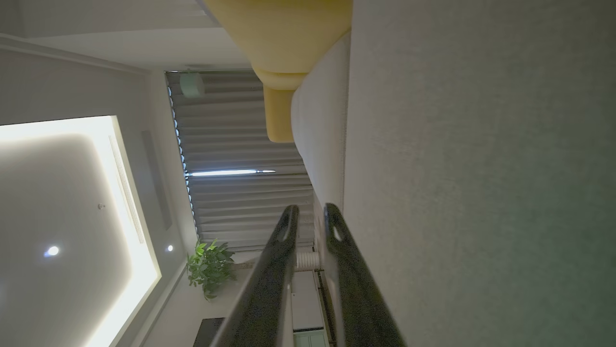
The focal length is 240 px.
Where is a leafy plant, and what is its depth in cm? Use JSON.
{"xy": [210, 261], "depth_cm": 332.6}
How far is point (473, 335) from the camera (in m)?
0.130
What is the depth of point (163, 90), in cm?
324.5
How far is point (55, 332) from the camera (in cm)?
184.1
